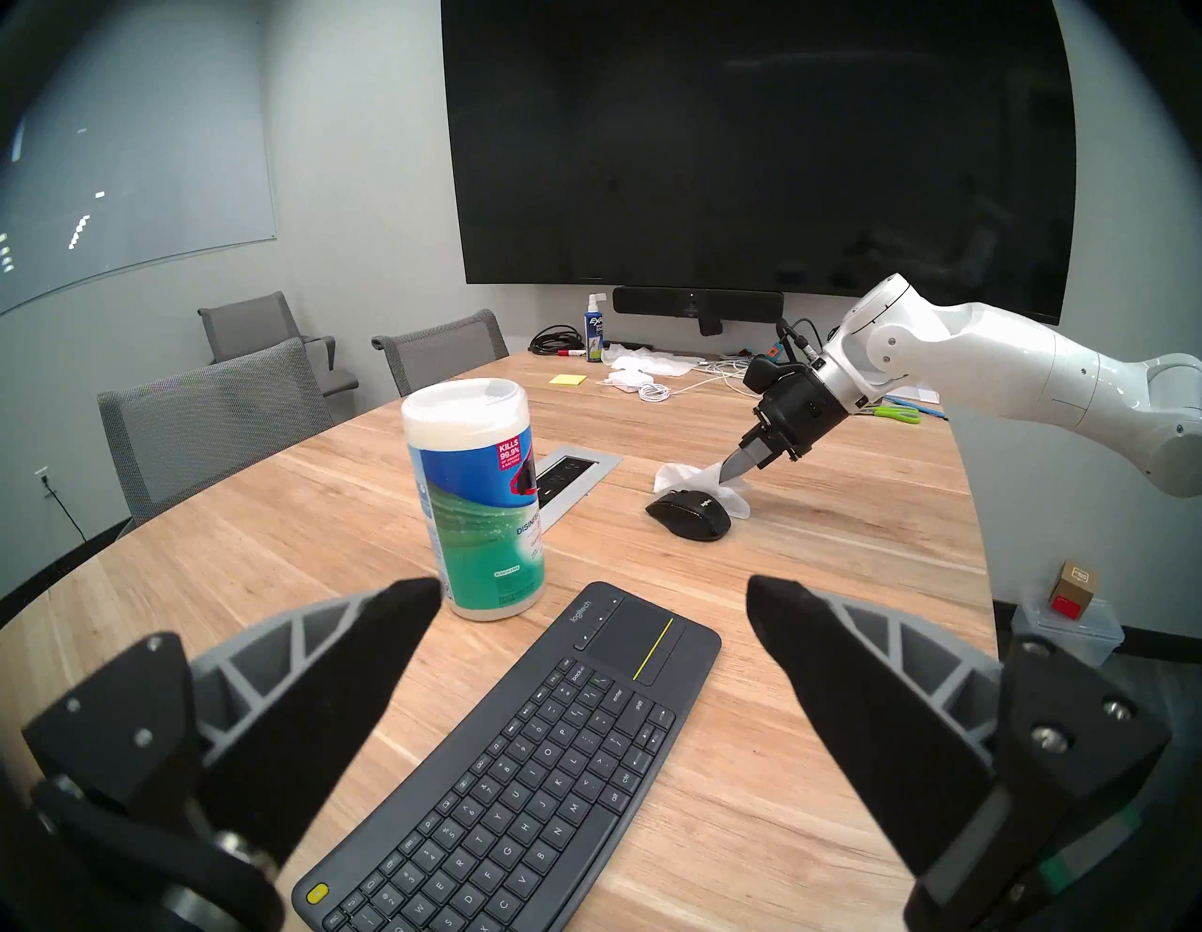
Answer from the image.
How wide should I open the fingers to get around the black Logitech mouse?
8.2 cm
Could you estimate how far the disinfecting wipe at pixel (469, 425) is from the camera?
34.6 cm
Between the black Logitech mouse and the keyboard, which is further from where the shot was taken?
The black Logitech mouse
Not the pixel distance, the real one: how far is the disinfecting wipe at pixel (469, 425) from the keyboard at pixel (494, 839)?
27.8 cm
